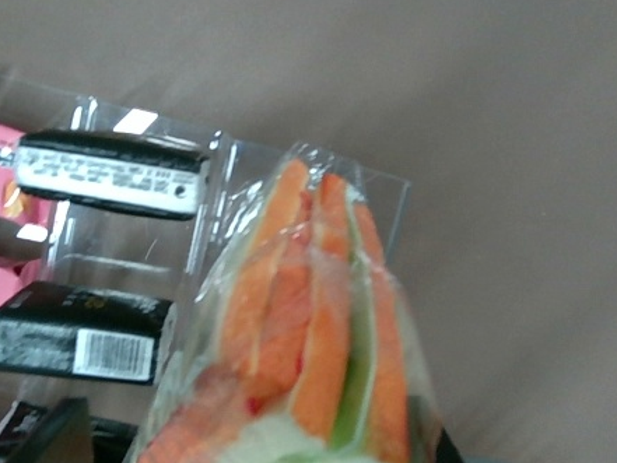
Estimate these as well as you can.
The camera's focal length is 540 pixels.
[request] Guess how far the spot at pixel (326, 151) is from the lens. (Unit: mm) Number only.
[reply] 367
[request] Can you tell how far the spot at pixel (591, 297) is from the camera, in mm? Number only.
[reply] 407
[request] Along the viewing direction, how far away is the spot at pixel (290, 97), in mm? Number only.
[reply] 358
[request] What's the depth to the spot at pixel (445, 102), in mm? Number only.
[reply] 370
